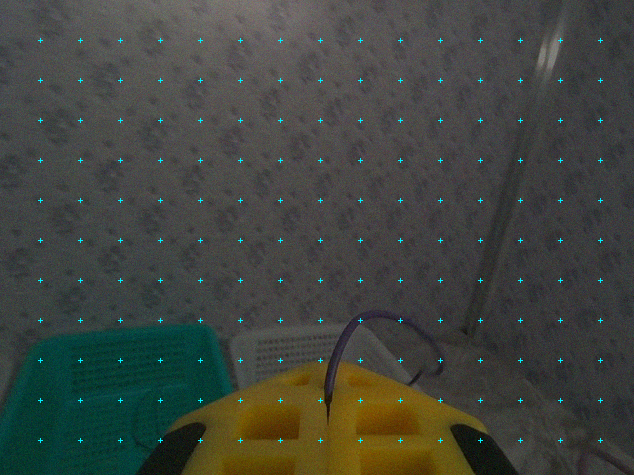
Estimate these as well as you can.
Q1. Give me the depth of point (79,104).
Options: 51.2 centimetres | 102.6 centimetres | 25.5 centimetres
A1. 51.2 centimetres

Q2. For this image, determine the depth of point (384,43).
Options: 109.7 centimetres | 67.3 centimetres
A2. 67.3 centimetres

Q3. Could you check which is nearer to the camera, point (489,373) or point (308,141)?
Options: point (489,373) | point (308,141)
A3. point (308,141)

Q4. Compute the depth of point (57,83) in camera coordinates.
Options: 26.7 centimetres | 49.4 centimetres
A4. 49.4 centimetres

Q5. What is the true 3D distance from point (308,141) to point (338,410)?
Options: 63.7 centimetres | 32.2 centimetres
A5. 63.7 centimetres

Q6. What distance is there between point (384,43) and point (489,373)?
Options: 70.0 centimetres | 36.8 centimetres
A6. 70.0 centimetres

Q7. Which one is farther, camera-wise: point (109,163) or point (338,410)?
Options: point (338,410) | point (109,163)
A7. point (109,163)

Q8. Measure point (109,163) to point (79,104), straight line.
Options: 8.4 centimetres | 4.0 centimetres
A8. 8.4 centimetres

